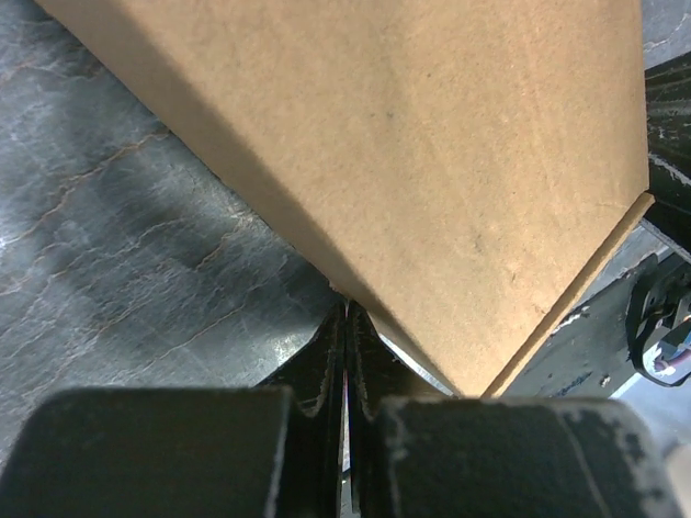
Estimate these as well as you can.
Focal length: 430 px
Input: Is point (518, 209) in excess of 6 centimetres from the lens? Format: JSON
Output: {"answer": true}
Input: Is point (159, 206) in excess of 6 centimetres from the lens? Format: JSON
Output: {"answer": true}
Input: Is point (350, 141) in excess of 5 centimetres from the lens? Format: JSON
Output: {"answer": true}
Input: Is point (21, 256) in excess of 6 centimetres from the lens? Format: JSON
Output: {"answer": true}
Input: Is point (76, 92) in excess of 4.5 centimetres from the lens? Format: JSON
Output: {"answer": true}
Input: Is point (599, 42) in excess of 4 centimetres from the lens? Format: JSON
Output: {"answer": true}
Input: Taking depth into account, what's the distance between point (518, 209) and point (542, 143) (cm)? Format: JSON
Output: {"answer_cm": 1.6}
